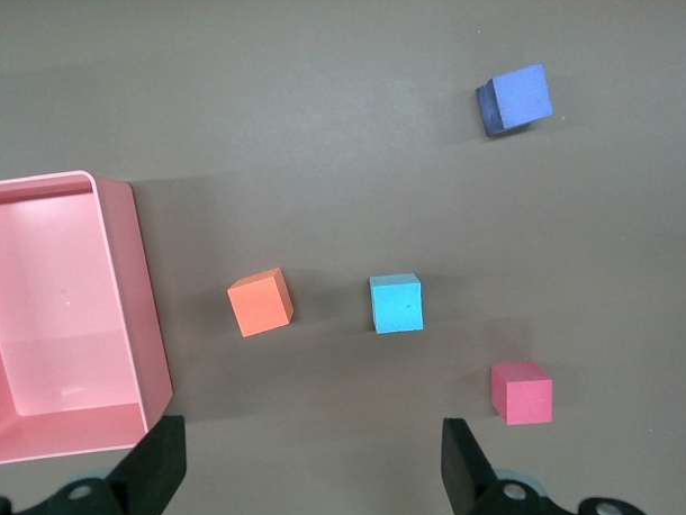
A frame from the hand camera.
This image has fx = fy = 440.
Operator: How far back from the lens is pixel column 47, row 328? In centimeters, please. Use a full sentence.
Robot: In this image, the depth of pixel column 47, row 328 is roughly 58.6 cm.
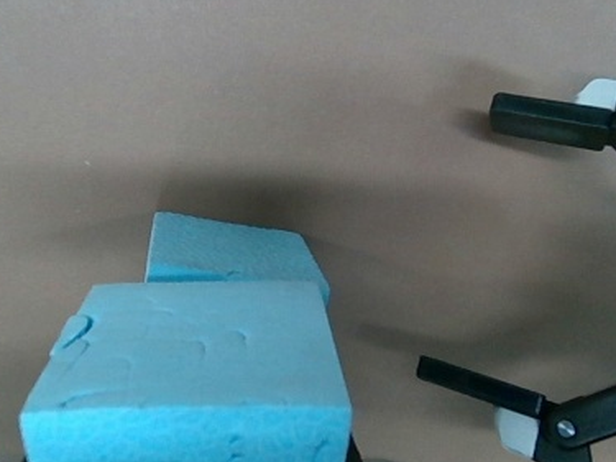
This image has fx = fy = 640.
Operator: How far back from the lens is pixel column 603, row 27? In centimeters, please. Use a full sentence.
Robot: In this image, the depth of pixel column 603, row 27 is roughly 25.8 cm.
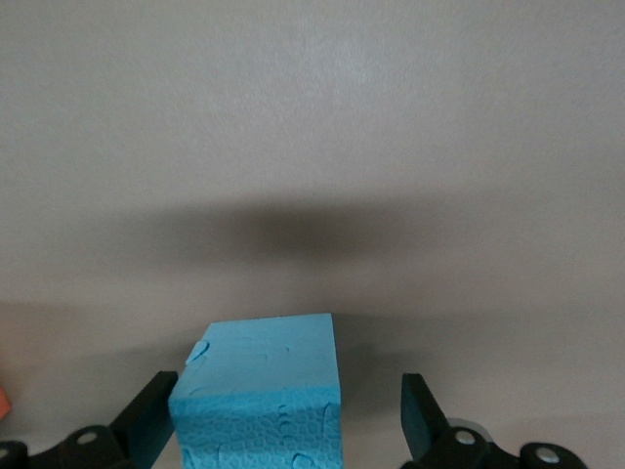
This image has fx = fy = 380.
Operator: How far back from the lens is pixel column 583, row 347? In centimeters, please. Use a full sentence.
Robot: In this image, the depth of pixel column 583, row 347 is roughly 19.4 cm.
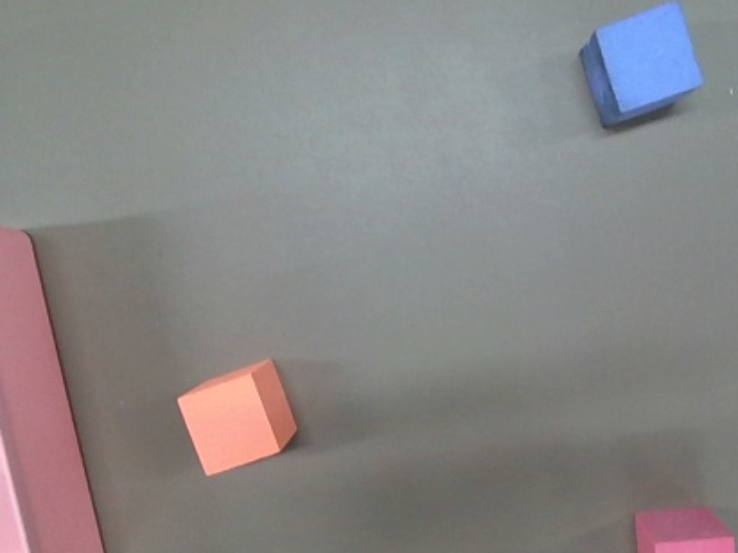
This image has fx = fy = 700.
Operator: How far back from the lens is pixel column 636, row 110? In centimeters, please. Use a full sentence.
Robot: In this image, the depth of pixel column 636, row 110 is roughly 48.1 cm.
